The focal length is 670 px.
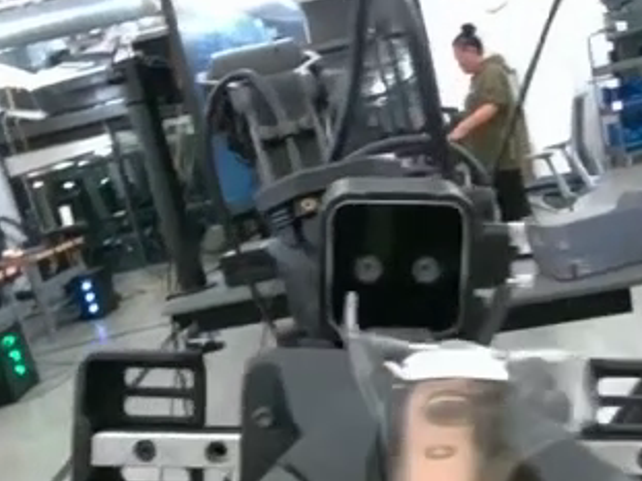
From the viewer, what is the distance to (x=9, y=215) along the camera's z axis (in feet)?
17.210

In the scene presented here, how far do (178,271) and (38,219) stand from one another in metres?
4.588

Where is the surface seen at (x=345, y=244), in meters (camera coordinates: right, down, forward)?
(0.008, 0.002, 0.209)

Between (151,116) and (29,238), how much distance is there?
4569 mm

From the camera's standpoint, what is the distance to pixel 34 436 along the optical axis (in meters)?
3.626

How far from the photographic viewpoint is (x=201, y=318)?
3.631ft

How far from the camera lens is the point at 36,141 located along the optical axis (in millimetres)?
5370

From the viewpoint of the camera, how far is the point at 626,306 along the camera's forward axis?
0.900 meters

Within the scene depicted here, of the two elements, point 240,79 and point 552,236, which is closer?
point 240,79

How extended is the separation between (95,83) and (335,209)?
5.623 meters

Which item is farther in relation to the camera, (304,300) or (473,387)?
(304,300)

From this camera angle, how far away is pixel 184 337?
116.1 centimetres

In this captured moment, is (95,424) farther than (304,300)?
No

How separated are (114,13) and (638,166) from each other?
4.132m

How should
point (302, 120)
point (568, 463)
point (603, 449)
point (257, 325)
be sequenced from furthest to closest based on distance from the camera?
point (257, 325) → point (302, 120) → point (603, 449) → point (568, 463)

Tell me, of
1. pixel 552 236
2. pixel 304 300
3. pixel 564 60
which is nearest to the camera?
pixel 304 300

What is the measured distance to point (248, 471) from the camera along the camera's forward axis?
170 mm

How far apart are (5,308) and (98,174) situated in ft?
4.078

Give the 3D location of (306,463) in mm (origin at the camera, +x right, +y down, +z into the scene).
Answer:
(-2, 25, 74)

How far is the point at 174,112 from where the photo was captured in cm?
114.8

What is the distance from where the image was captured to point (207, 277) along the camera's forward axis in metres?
1.147

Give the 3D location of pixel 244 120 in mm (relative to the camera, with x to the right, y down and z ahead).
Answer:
(-44, -69, 403)
